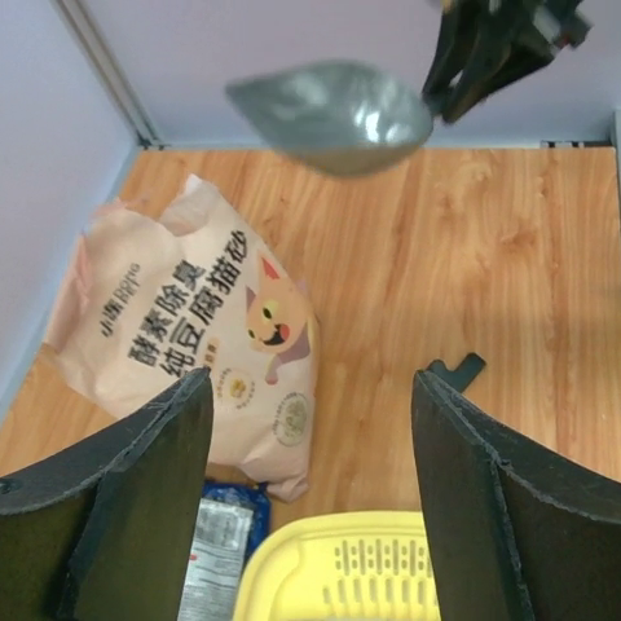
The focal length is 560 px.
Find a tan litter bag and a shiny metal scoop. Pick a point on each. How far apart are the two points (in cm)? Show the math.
Tan litter bag: at (181, 298), depth: about 47.6 cm
Shiny metal scoop: at (330, 110), depth: about 31.6 cm
Gap in the image plane: about 15.9 cm
Depth gap = 47.6 - 31.6 = 16.0 cm
Distance = sqrt(gap in the image plane^2 + depth gap^2) = sqrt(15.9^2 + 16.0^2) = 22.6 cm
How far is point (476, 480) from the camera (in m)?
0.090
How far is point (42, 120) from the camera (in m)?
0.759
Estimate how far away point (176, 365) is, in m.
0.458
